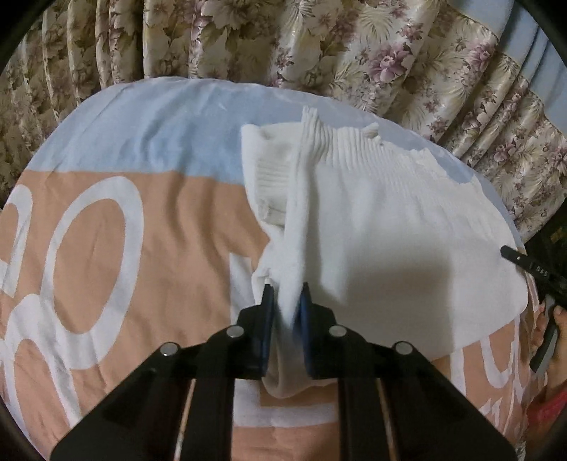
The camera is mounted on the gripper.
Looking at the spot at 424,83 and the spot at 159,145, the one further back is the spot at 424,83.
From where the picture was taken, the spot at 226,273 is about 0.133 meters away.
From where the picture was taken, the spot at 389,356 is about 0.063 meters away.
Looking through the camera, the spot at 427,264 is about 0.159 meters away.
As far as I can tell, the spot at 457,226 is 0.201 meters from the camera.
The spot at 343,285 lies at roughly 0.131 meters from the camera.
